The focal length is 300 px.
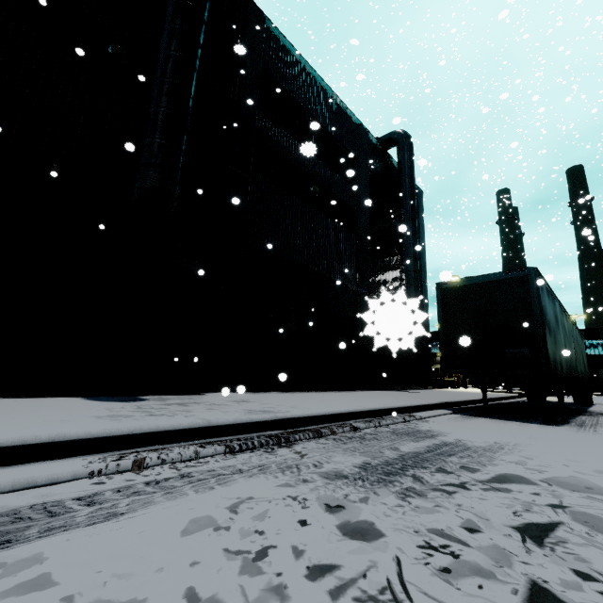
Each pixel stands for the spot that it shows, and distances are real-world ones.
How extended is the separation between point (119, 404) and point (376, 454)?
4311mm

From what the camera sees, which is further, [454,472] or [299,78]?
[299,78]

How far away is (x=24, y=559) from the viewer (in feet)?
4.78

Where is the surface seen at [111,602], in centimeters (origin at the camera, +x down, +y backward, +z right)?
(122, -122, -77)

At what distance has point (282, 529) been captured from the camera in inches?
72.2

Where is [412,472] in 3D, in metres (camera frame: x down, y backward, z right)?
(1.76, -3.10, 1.14)

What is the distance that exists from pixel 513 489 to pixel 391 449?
151cm

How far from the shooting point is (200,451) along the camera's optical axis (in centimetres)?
322

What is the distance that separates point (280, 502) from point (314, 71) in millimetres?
17645

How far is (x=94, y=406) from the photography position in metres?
4.76

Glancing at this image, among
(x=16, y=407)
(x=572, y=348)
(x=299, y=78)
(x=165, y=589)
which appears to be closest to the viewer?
(x=165, y=589)

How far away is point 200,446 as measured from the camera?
3.37 m

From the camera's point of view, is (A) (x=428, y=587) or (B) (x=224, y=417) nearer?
(A) (x=428, y=587)

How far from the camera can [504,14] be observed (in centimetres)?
592

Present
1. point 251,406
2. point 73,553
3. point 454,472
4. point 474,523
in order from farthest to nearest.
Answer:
point 251,406, point 454,472, point 474,523, point 73,553

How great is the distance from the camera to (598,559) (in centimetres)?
167

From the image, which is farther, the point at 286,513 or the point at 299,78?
the point at 299,78

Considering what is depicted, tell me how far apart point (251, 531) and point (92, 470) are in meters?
1.62

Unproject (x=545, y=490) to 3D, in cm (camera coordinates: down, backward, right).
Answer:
(171, -272, 220)

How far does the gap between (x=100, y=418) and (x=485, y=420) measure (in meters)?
8.28

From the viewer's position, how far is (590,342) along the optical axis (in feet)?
163

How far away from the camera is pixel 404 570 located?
151 centimetres

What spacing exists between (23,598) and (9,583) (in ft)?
0.50
